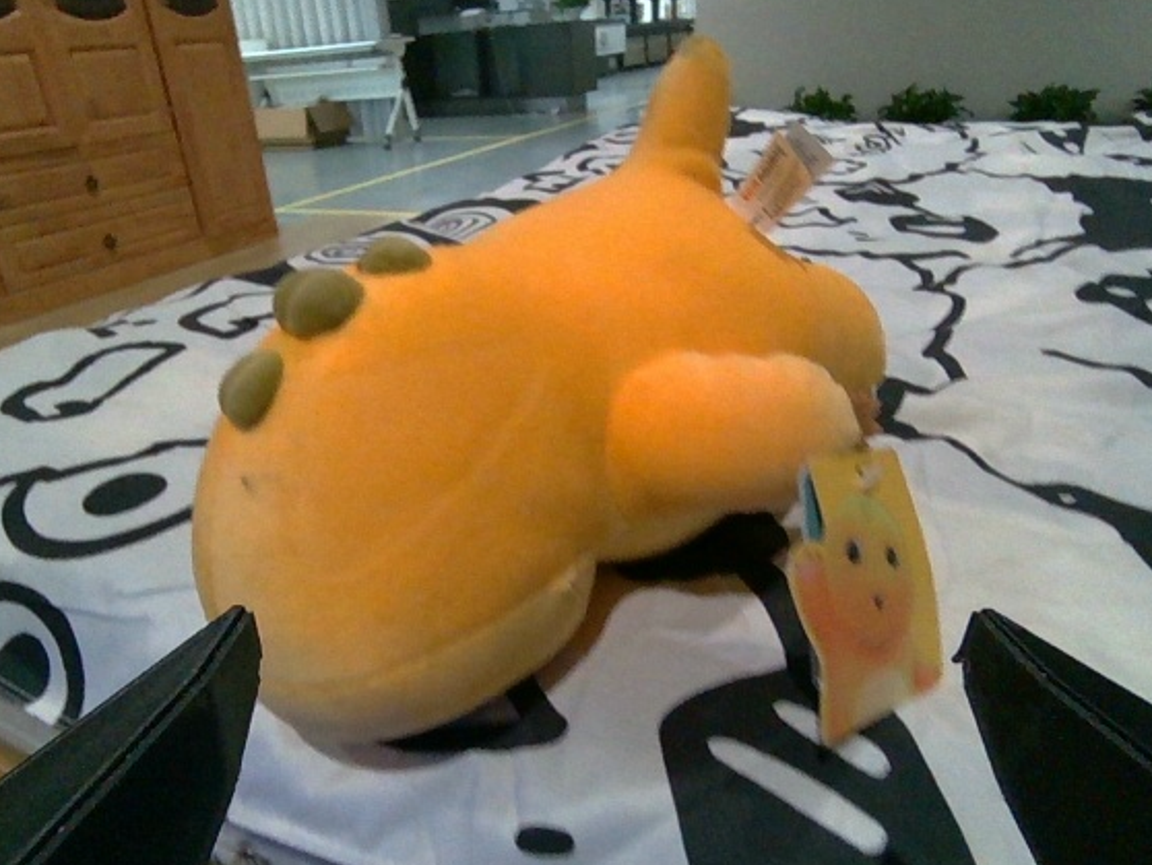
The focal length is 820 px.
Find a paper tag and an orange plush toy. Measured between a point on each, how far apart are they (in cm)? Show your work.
Paper tag: pixel (866, 593), depth: about 21.2 cm
Orange plush toy: pixel (498, 426), depth: about 20.7 cm
Offset across the image: about 10.4 cm
Depth offset = 21.2 - 20.7 = 0.5 cm
Total distance = sqrt(offset across the image^2 + depth offset^2) = sqrt(10.4^2 + 0.5^2) = 10.4 cm
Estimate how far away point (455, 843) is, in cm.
22.2
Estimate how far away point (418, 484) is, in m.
0.197
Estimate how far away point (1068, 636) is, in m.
0.237
